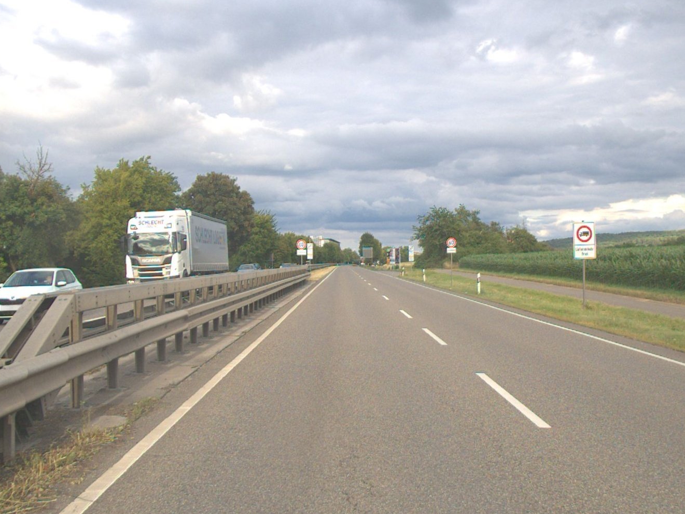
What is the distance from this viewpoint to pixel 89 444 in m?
6.77

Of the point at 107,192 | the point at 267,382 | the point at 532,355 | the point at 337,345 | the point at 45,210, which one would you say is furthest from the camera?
the point at 107,192

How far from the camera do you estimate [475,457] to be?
658cm

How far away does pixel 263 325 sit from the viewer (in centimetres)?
1959

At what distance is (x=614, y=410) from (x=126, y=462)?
5.15 metres

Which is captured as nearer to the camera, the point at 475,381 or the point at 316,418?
the point at 316,418

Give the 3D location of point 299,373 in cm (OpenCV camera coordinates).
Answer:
(-57, 149, 1129)

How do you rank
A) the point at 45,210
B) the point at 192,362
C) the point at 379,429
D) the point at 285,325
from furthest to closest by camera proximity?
the point at 45,210 > the point at 285,325 > the point at 192,362 > the point at 379,429

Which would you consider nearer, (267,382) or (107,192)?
(267,382)

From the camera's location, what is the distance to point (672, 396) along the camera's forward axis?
967 cm

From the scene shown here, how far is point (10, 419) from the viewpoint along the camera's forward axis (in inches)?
247

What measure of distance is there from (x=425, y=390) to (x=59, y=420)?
4104 millimetres

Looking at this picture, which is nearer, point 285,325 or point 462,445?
point 462,445

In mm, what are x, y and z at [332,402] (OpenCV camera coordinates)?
(-109, 1484, 8997)

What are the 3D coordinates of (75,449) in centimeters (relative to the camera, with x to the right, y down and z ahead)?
(-196, 136, 626)

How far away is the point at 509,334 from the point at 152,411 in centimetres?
1085

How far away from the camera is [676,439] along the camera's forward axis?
725cm

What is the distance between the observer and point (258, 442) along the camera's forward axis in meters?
7.04

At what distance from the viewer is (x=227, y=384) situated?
1026 cm

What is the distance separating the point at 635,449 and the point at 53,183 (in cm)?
5087

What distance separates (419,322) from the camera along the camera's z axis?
20.9 meters

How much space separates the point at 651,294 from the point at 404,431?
33114mm

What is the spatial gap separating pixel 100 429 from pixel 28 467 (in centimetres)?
121
